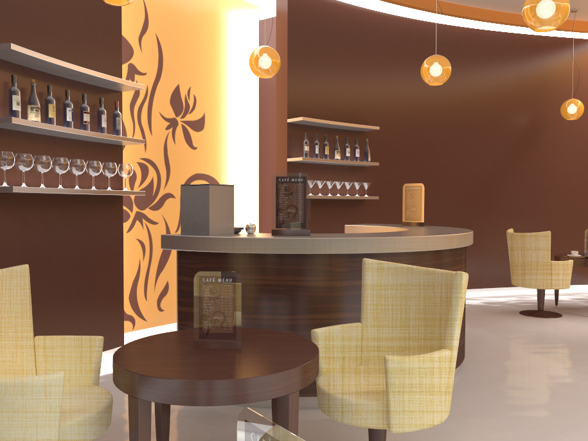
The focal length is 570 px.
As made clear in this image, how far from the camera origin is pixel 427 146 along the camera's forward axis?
25.7 feet

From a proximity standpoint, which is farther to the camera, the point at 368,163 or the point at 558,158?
the point at 558,158

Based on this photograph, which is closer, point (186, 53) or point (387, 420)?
point (387, 420)

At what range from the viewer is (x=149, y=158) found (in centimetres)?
596

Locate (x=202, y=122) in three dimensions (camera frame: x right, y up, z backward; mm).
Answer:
(-1042, 1118, -6522)

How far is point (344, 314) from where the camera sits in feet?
11.9

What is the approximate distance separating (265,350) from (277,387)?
34 cm

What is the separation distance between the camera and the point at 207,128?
659 centimetres

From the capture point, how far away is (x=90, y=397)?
248 centimetres

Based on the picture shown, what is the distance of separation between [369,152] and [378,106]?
710 mm

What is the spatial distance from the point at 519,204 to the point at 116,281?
6036 millimetres

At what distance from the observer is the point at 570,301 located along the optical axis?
7.75m

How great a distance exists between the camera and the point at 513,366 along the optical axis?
4.61 meters

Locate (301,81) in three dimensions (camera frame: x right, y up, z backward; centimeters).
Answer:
(8, 161, -664)

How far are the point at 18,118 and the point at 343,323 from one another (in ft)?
7.83

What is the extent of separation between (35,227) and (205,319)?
2.13m

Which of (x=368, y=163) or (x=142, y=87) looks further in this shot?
(x=368, y=163)

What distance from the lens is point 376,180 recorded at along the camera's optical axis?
742 centimetres

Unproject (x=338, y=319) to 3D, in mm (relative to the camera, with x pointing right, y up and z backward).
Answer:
(285, -626, -3607)

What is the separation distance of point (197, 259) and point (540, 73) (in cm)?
674

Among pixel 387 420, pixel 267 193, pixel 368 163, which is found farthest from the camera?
pixel 267 193

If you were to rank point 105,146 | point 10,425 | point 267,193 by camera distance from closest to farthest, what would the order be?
1. point 10,425
2. point 105,146
3. point 267,193

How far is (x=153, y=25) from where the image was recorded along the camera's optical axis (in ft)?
19.6
